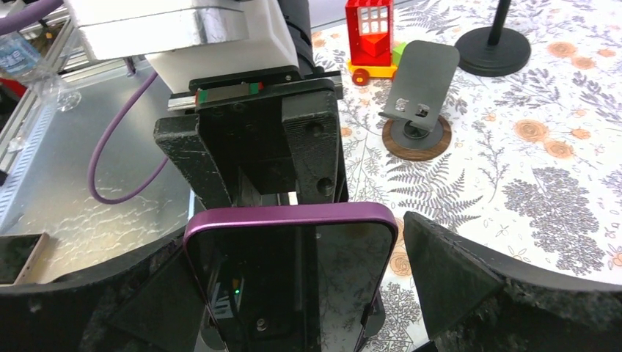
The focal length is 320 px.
Hey, could you tell me where the wooden disc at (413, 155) sits relative to the gripper camera? Give me x, y, z in metres, with the axes defined as x right, y down, z forward.

0.133, -0.032, 0.426

What is the vector from the point where the gripper's fingertips close together to the purple-edged phone? Camera axes: x right, y down, z forward. Unit: metres.

-0.008, 0.011, -0.036

